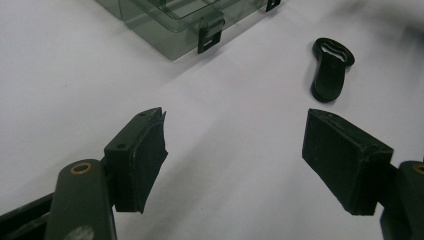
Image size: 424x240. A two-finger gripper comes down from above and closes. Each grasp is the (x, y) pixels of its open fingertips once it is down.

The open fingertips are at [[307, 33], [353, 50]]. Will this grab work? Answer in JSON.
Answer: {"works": false, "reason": "slips"}

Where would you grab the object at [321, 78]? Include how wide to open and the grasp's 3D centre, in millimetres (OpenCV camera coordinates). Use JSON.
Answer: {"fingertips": [[304, 61], [350, 79]], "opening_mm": 52, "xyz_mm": [119, -51, 223]}

